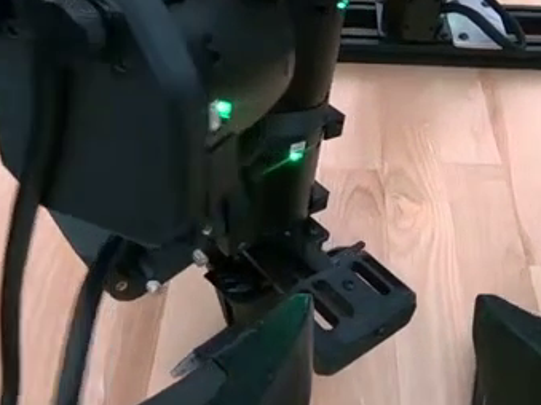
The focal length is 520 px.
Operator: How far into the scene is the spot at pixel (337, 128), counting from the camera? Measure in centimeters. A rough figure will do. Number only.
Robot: 22
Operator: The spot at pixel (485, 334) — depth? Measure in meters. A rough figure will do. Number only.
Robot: 0.09
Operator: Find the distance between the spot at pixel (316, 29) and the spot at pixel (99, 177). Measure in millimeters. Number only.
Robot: 88
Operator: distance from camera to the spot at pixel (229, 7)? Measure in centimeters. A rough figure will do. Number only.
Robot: 13
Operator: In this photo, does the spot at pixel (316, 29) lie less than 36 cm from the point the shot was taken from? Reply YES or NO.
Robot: YES.
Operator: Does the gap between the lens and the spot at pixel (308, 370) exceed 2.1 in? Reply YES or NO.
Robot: YES.
